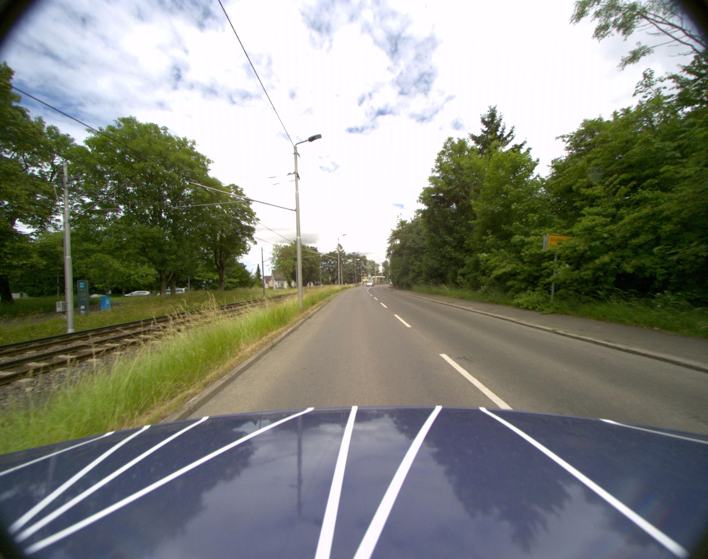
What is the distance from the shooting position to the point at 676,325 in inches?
226

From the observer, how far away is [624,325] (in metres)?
6.73

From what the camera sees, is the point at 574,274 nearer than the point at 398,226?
Yes

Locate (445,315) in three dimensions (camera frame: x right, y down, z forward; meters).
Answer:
(4.10, 1.50, 11.29)

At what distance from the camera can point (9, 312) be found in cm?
1646

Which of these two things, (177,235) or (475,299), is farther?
(177,235)

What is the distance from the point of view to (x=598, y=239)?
757 centimetres

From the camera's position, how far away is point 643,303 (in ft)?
24.1

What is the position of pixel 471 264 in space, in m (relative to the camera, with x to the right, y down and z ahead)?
(8.46, -1.29, 18.16)

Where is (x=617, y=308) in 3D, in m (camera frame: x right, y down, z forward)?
(7.67, 0.76, 7.27)

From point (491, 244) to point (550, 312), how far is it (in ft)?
16.9

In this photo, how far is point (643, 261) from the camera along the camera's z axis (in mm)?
6721

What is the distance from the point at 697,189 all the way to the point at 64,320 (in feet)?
85.4

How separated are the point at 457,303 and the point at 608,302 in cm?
758

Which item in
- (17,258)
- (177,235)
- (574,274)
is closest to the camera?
(574,274)

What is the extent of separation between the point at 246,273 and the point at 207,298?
36.5 metres

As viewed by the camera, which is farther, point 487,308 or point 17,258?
point 17,258

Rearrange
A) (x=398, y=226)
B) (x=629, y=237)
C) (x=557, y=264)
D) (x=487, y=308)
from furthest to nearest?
1. (x=398, y=226)
2. (x=487, y=308)
3. (x=557, y=264)
4. (x=629, y=237)

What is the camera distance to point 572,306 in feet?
28.7

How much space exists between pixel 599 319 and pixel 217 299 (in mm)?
32060

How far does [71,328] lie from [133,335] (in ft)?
16.7

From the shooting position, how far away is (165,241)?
22.6 meters

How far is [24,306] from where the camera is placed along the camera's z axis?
19241 mm
